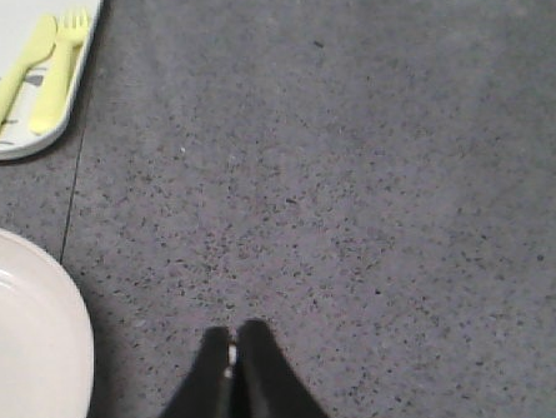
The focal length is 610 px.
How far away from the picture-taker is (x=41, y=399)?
0.832ft

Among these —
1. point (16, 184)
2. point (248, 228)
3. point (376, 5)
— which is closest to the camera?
point (248, 228)

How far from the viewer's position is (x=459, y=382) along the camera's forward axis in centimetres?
26.8

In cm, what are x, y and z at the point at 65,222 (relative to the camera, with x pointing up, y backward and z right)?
(-0.7, -33.5, -11.8)

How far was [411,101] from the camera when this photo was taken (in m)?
0.418

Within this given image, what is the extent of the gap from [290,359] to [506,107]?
0.240m

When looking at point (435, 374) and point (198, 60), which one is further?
point (198, 60)

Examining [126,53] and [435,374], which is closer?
[435,374]

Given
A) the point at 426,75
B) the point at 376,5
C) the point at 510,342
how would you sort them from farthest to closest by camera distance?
the point at 376,5, the point at 426,75, the point at 510,342

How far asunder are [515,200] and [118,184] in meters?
0.224

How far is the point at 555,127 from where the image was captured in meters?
0.398

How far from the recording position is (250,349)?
100 mm

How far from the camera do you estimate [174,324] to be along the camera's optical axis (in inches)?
11.30

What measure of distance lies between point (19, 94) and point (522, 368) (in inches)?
13.71

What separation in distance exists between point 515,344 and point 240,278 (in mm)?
127

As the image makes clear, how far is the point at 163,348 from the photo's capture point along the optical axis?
27.8 centimetres

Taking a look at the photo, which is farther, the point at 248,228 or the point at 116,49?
the point at 116,49

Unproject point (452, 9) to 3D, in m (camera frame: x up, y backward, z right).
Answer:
(0.162, -0.514, 0.141)

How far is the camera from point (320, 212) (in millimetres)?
341

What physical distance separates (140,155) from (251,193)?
0.256 feet

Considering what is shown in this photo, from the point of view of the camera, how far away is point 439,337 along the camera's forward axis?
284 millimetres

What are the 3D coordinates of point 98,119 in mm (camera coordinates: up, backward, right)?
(60, -403, -120)
